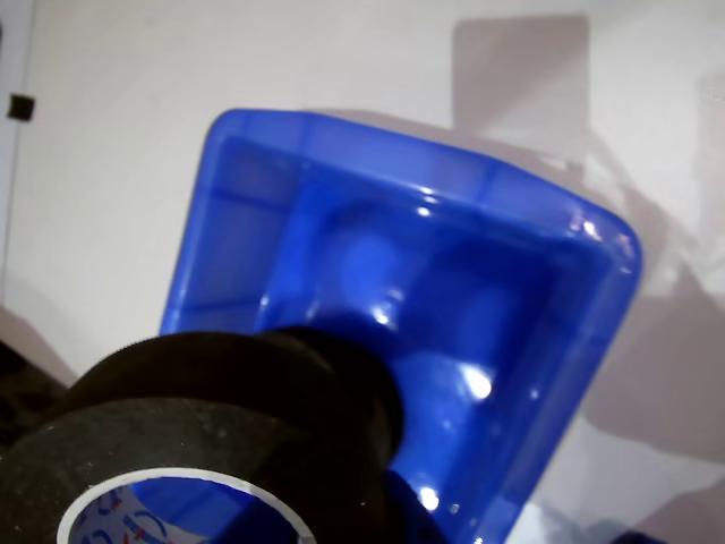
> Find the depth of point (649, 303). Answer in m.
Around 0.125 m.
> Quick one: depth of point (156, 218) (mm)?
Around 240 mm.
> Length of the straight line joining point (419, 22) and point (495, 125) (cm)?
Around 6.9 cm.
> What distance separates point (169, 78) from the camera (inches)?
Around 8.6 in.
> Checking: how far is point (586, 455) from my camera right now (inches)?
Around 5.5 in.
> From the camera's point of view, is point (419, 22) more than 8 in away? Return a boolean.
False
